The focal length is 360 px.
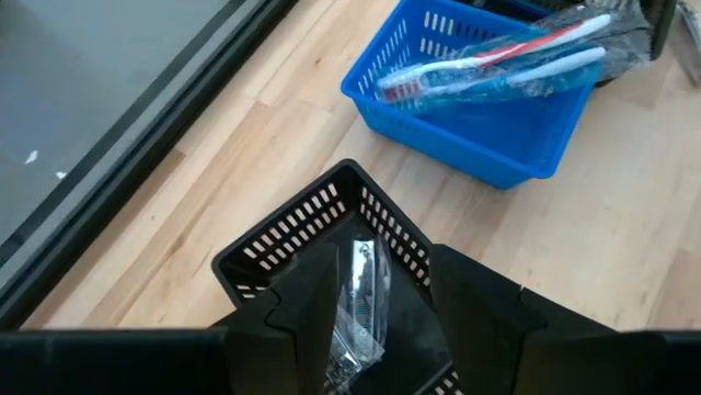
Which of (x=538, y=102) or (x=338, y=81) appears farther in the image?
(x=338, y=81)

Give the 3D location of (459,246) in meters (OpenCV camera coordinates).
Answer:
(0.077, 0.033, 0.258)

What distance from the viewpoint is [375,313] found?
0.778ft

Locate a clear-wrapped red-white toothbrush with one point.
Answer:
(493, 60)

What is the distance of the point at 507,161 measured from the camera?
219 millimetres

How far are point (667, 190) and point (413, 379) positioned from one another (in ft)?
0.755

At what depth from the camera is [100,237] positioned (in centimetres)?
28.6

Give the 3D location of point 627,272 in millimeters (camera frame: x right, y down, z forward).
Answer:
(187, 49, 240)

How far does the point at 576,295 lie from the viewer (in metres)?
0.238

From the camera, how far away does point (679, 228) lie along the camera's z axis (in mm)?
247

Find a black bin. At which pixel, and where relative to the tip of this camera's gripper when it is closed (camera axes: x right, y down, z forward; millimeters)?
(296, 237), offset (-51, 7, 142)

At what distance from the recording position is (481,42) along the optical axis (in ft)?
0.925

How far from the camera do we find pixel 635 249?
245mm

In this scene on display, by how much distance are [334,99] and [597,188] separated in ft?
0.729

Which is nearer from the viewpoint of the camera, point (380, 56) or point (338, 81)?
point (380, 56)

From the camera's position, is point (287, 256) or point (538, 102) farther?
point (538, 102)

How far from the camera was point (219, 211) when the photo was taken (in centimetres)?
28.5

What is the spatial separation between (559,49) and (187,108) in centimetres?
29.6

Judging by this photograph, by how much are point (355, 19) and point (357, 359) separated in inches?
12.14
